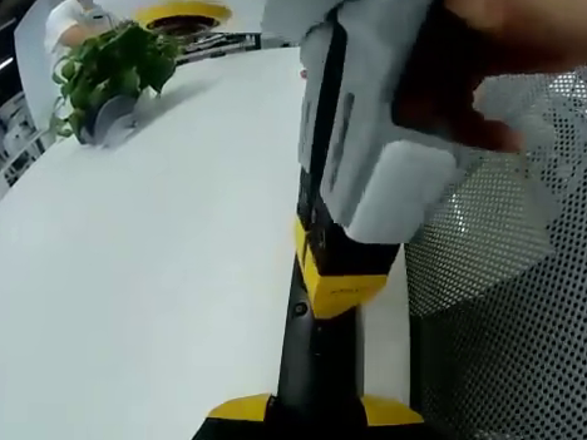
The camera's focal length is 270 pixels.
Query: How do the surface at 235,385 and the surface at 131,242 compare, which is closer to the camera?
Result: surface at 235,385
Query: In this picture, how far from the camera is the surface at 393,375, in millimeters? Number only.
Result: 113
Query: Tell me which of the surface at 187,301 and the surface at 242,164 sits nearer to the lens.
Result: surface at 187,301
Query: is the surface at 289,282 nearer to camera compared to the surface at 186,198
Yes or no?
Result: yes
